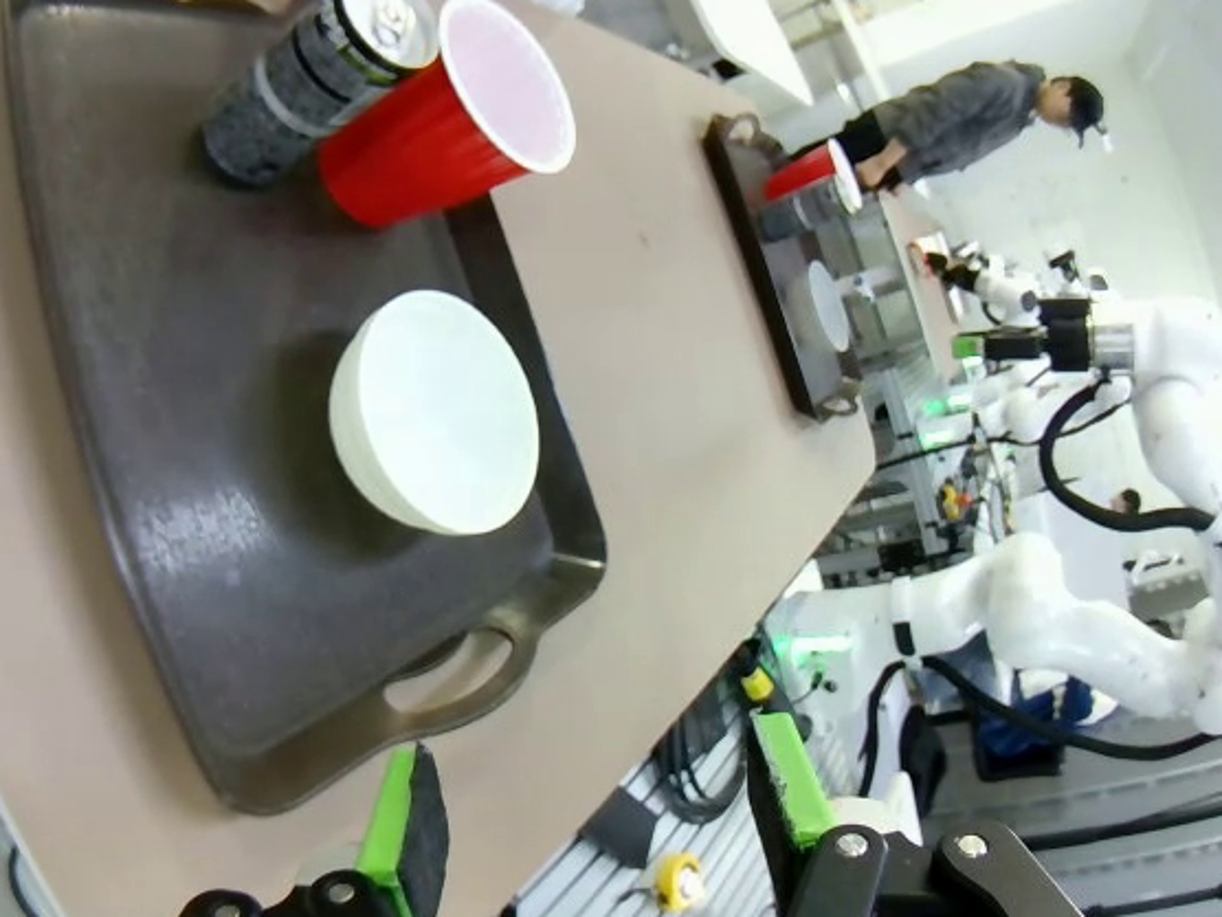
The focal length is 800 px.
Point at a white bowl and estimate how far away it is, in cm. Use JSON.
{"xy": [431, 407], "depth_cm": 34.9}
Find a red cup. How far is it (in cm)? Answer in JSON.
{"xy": [431, 124], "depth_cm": 34.1}
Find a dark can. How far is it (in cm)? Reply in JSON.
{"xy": [306, 82], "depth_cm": 28.2}
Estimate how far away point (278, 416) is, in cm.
35.5
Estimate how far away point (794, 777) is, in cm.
10.4
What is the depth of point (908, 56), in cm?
305.3
